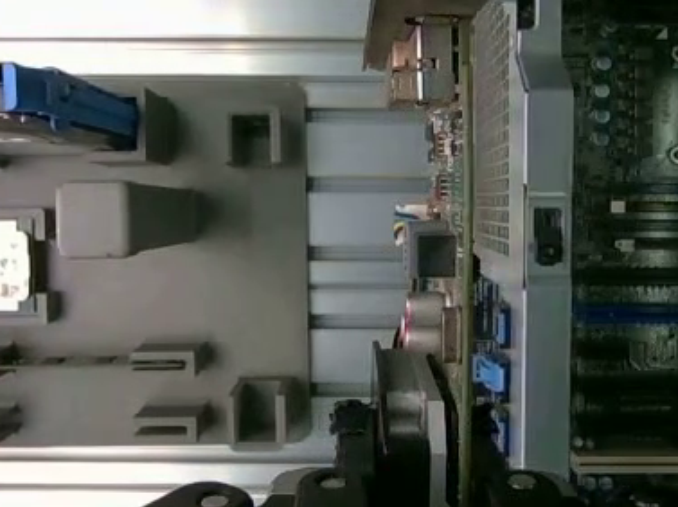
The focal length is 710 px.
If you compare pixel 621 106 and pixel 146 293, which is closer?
pixel 621 106

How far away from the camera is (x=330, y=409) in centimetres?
41.9

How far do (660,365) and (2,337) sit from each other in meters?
0.373

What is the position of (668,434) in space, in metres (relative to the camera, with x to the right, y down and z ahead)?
(0.185, 0.101, 0.391)

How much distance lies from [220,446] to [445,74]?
34.2 cm

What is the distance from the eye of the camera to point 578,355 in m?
0.391

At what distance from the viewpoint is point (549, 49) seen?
24.8cm

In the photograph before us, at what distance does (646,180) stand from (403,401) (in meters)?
0.300

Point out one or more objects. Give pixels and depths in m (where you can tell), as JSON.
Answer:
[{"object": "grey plastic tray", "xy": [89, 304], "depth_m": 0.415}, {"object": "thin dark silver-bracketed gpu", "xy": [455, 177]}]

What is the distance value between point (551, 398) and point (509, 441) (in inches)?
1.12

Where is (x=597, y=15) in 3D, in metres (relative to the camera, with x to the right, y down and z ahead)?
(0.142, -0.130, 0.374)

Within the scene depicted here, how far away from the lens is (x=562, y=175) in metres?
0.236

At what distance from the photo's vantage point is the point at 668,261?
0.382 metres

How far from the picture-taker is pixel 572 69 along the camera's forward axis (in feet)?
1.240

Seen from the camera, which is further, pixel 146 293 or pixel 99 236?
pixel 146 293

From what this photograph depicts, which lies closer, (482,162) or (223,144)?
(482,162)

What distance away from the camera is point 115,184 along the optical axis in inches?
10.53

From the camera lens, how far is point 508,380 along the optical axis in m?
0.262
